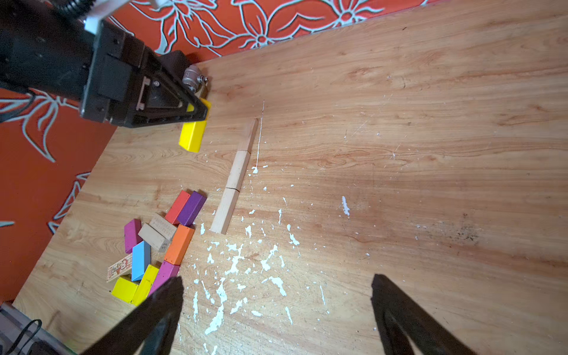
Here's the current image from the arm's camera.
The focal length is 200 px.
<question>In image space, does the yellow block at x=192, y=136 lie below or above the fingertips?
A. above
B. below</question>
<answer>A</answer>
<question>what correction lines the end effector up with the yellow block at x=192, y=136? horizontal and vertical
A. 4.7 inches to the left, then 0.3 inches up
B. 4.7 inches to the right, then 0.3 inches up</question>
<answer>A</answer>
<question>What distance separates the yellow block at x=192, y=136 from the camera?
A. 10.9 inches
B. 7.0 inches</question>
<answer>A</answer>
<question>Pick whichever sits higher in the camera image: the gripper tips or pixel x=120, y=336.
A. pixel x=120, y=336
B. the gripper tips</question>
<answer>B</answer>
